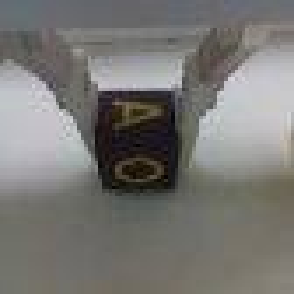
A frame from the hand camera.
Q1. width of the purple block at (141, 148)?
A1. Close to 3.4 cm.

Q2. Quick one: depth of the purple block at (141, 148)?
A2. Maybe 15.8 cm.

